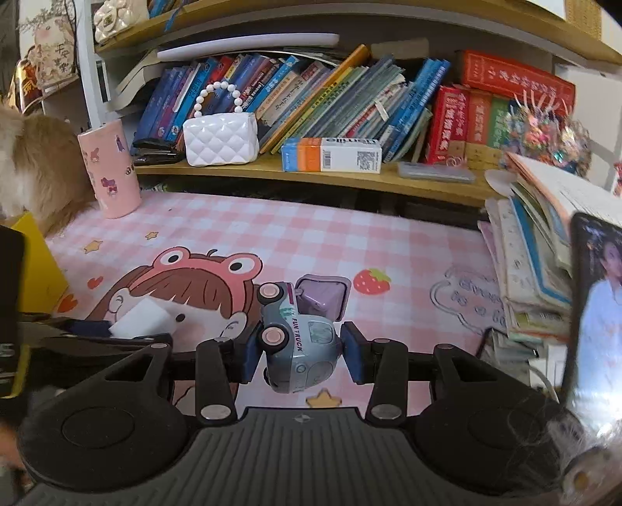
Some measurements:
the spot at column 119, row 456 distance from viewpoint - 3.7 centimetres.
deeper object, the spot at column 290, row 24 vs the spot at column 473, row 310 - The spot at column 290, row 24.
camera-to-spot at column 268, row 115 distance - 43.8 centimetres.
